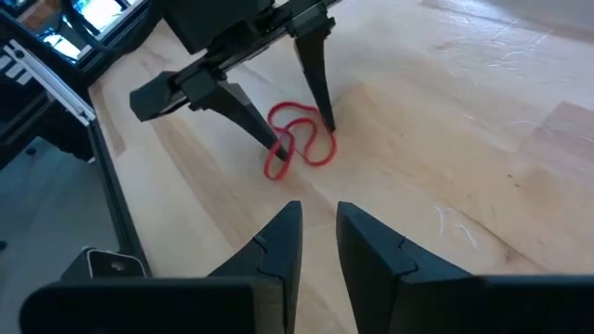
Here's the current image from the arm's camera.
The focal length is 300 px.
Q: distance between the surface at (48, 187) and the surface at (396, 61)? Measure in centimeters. 259.1
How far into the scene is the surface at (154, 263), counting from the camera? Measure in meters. 0.244
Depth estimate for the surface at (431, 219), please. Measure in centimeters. 17.1
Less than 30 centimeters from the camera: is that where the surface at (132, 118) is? No.
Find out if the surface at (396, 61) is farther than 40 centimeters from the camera No.
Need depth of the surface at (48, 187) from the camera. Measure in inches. 82.3
